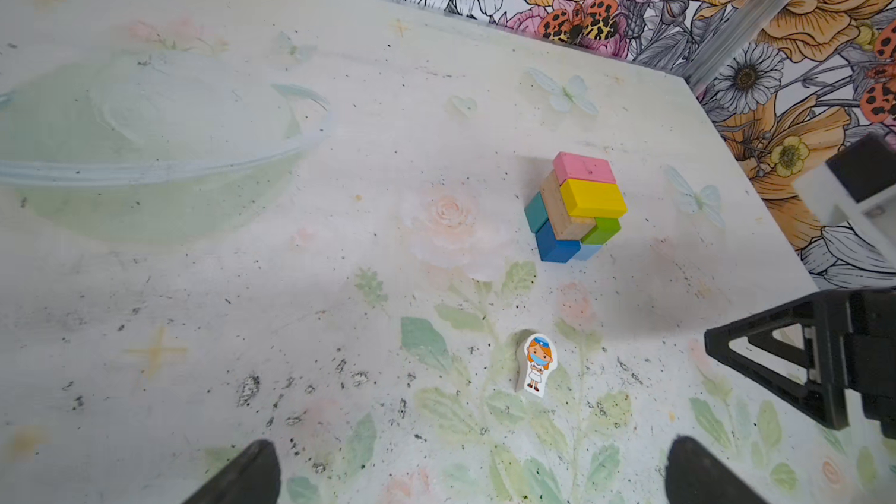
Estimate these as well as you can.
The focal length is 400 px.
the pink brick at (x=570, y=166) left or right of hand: Right
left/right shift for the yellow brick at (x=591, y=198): 11.1 centimeters to the right
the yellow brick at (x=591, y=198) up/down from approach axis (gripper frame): 5.0 centimeters down
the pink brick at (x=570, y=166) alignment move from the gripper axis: 9.5 centimeters to the right and 2.9 centimeters down
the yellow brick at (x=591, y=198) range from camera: 37.2 centimeters
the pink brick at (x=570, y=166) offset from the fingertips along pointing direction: 30.8 centimeters
